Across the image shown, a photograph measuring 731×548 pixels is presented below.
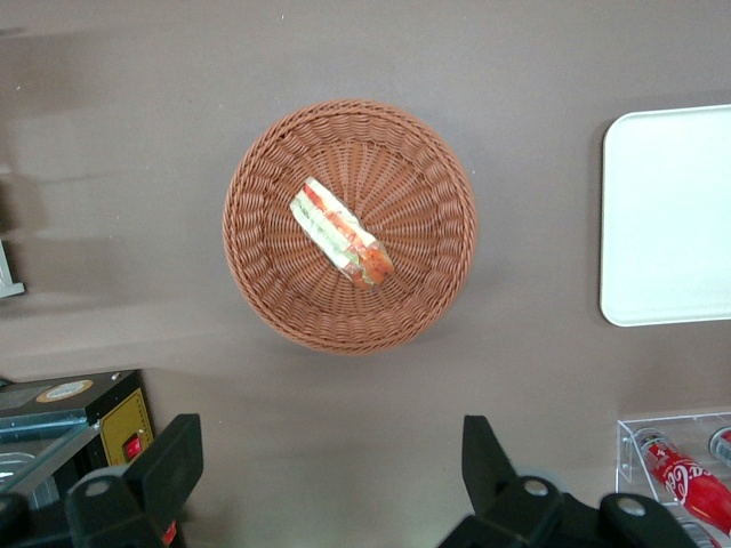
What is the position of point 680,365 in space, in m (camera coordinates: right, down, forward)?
(0.417, 0.115, 0.589)

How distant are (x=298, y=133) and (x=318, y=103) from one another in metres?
0.059

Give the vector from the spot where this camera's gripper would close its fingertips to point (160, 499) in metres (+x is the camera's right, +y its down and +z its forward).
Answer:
(-0.044, 0.007, -0.045)

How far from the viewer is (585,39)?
51.5 cm

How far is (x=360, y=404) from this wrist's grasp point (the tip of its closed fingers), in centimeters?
46.2

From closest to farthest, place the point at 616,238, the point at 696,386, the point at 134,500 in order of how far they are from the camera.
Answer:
1. the point at 134,500
2. the point at 616,238
3. the point at 696,386

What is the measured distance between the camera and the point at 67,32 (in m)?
0.526

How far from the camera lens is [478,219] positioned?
55.8 centimetres

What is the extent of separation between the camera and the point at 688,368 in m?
0.589

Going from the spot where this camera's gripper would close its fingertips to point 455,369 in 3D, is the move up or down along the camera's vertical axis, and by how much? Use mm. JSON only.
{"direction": "down", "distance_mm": 68}

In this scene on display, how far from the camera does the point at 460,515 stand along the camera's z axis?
0.640 metres

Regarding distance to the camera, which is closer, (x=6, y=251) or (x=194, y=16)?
(x=194, y=16)

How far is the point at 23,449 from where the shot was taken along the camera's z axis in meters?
0.483

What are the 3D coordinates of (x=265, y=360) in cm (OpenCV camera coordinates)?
(-14.0, 10.9, 60.0)

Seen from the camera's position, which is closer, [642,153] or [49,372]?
[642,153]

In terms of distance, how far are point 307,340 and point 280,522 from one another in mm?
312

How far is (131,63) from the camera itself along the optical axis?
1.741 feet

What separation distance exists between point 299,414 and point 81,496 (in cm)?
53.3

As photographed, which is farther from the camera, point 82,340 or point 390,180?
point 82,340

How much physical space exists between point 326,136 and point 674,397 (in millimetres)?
575

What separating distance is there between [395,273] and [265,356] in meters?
0.211

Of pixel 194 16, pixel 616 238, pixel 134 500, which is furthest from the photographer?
pixel 616 238

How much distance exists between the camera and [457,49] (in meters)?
0.520

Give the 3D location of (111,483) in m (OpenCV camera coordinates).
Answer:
(-0.063, 0.049, 0.107)

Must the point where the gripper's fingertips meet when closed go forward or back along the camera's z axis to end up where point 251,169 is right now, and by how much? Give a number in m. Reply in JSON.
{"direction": "forward", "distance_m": 0.339}

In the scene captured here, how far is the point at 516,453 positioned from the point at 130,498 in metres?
0.611

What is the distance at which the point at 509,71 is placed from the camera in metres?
0.523
